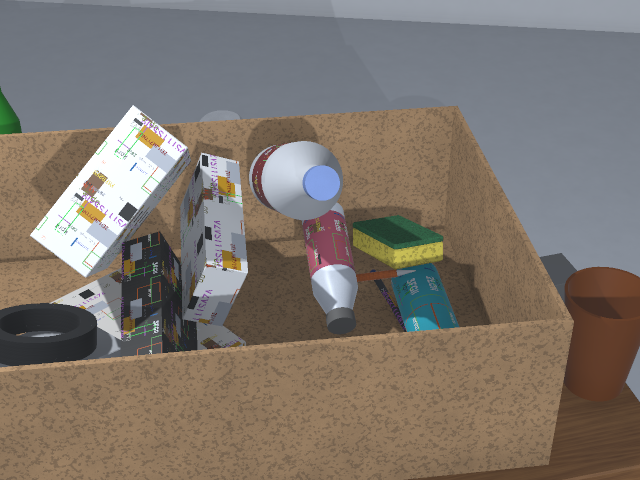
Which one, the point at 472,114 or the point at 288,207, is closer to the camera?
the point at 288,207

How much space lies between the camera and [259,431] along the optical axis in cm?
87.4

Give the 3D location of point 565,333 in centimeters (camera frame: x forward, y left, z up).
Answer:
(85.8, -20.6, -7.9)

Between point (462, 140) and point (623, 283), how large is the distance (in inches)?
9.81

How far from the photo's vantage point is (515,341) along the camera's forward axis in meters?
0.855

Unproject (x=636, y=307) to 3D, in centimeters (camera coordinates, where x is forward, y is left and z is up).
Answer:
(100.6, -31.2, -6.7)

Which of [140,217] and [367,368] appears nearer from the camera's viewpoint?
[367,368]

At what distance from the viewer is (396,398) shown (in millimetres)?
874

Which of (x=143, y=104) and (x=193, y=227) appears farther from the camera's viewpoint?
(x=143, y=104)

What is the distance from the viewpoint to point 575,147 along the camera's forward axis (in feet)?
10.211

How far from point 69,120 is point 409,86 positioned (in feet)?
3.712

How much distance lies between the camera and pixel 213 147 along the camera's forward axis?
116.1 cm

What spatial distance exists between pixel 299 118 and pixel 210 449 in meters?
0.427

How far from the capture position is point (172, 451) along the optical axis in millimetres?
873

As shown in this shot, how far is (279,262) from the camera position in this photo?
120.9cm

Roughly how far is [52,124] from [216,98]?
537 mm

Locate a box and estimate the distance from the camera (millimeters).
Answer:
[113, 194], 909 millimeters

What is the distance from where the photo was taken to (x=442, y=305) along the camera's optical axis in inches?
41.43
